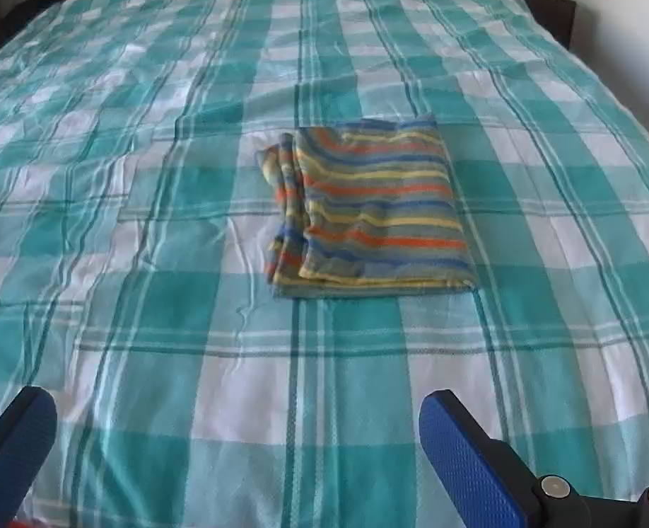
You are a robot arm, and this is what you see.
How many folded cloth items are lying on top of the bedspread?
There is one folded cloth item on the bedspread.
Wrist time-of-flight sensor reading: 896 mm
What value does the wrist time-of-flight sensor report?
896 mm
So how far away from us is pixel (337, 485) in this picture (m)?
0.287 m
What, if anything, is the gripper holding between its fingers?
The gripper isn't holding anything.
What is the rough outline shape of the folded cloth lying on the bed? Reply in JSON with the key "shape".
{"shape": "square"}
